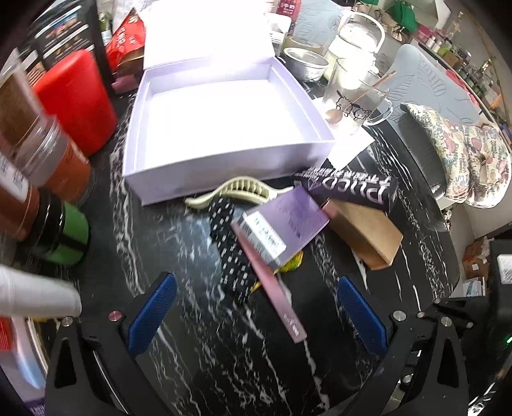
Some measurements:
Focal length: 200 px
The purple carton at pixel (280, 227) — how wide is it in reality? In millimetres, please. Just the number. 49
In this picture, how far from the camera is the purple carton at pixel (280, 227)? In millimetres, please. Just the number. 159
